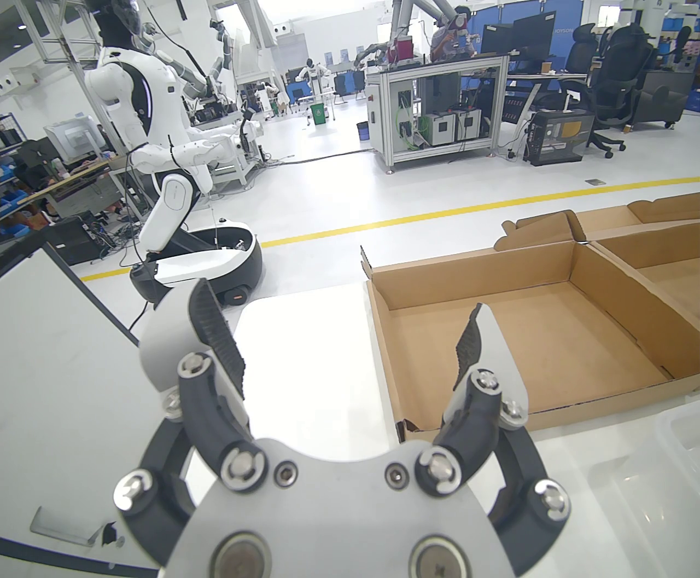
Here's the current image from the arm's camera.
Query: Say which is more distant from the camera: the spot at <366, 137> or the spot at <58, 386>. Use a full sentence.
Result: Checking the spot at <366, 137> against the spot at <58, 386>, the farther from the camera turns out to be the spot at <366, 137>.
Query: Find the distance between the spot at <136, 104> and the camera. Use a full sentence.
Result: The range from the camera to the spot at <136, 104> is 100.1 centimetres.
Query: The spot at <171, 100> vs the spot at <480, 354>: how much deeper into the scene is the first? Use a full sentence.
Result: The extra depth of the spot at <171, 100> over the spot at <480, 354> is 101.8 centimetres.
